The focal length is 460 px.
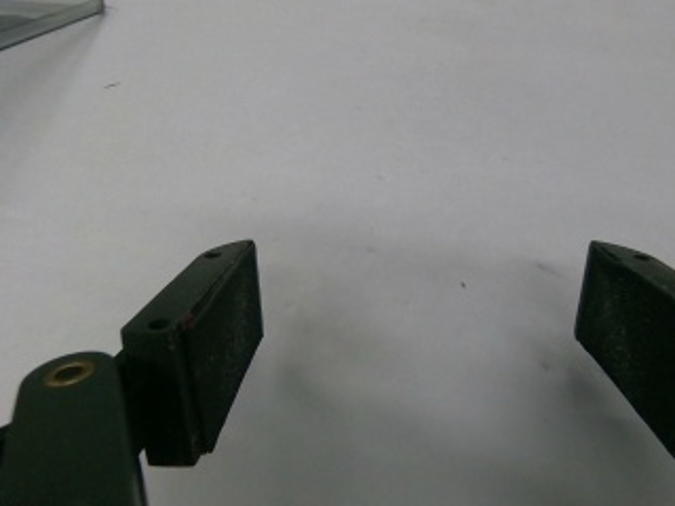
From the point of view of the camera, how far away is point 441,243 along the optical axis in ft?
0.423

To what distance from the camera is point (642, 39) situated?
168 mm

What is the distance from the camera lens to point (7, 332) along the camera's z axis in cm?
13.0

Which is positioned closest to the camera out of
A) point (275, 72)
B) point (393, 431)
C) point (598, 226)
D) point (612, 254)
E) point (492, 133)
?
point (612, 254)

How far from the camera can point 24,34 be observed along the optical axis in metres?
0.202

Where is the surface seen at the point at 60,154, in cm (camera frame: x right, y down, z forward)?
(-9.3, -3.3, 16.4)

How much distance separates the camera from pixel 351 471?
0.101 metres

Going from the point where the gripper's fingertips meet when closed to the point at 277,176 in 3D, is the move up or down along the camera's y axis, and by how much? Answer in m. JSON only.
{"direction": "up", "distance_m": 0.033}

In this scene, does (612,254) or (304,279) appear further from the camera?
(304,279)

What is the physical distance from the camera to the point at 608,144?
0.465 ft

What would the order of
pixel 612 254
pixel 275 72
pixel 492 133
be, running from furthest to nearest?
pixel 275 72 > pixel 492 133 > pixel 612 254

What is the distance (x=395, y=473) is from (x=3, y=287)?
0.119 metres

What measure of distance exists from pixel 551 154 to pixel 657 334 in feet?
0.282

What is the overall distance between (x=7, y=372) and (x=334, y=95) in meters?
0.127

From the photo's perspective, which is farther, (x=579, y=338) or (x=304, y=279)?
(x=304, y=279)

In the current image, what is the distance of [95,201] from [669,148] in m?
0.185

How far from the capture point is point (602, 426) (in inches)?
3.89

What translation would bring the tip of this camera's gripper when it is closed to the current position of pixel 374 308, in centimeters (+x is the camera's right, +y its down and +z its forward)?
(-1.0, 0.6, 1.0)

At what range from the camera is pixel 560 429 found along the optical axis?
10.0cm

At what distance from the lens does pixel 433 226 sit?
0.434 feet

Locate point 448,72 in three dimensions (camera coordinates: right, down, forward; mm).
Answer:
(42, -67, 167)

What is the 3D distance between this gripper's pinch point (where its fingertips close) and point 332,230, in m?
0.035

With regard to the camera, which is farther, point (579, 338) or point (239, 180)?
point (239, 180)

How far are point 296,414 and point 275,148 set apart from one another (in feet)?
0.284

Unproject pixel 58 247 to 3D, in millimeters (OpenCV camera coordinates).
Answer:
(-82, -2, 143)

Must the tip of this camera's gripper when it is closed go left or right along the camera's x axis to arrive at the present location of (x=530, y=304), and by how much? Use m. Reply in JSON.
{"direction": "right", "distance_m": 0.031}
